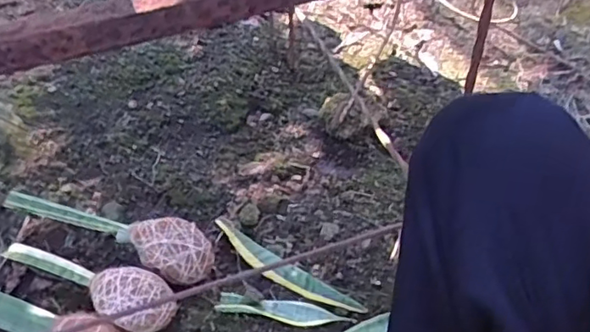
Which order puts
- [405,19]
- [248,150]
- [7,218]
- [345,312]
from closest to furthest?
[345,312], [7,218], [248,150], [405,19]

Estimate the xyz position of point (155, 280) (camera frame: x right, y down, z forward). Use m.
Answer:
(-0.173, 0.143, 0.708)

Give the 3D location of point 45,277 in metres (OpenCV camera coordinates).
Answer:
(-0.345, 0.154, 0.787)

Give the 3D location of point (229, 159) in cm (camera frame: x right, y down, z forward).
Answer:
(-10.9, -1.1, 94.2)

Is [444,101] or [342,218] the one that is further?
[444,101]

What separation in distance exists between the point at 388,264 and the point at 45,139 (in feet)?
2.01

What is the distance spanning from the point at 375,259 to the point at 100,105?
0.57 m

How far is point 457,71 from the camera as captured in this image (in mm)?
1111

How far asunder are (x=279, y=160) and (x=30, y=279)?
407 millimetres

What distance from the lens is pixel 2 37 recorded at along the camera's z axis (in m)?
0.34

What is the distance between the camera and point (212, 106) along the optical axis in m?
1.01

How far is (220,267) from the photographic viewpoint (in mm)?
810

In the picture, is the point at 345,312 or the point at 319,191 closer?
the point at 345,312

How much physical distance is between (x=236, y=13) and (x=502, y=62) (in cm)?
86.5

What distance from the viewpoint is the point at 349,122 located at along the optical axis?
94.7 centimetres

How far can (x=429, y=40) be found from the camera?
1181 millimetres

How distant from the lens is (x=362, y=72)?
1.09 metres

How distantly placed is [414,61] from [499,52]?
172 millimetres

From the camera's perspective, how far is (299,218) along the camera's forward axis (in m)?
0.85

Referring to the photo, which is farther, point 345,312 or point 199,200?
point 199,200

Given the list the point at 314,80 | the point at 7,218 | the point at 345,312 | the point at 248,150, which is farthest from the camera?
the point at 314,80

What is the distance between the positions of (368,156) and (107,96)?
0.49 metres

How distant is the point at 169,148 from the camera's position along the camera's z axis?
95.6 centimetres
